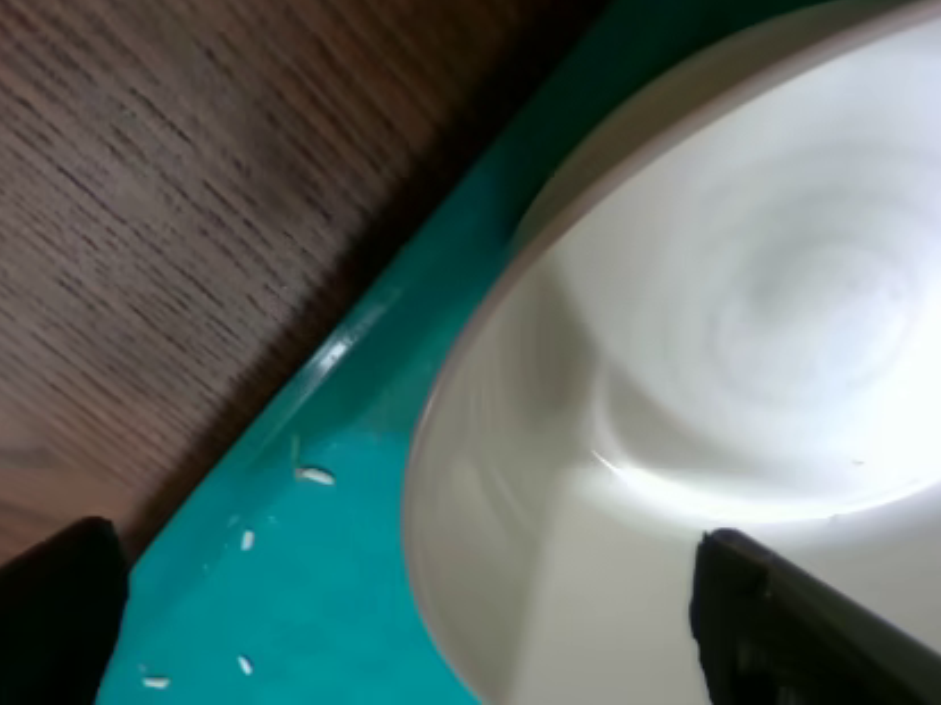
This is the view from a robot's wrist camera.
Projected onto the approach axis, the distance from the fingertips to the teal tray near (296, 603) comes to 0.047 m.
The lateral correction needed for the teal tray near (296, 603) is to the left.
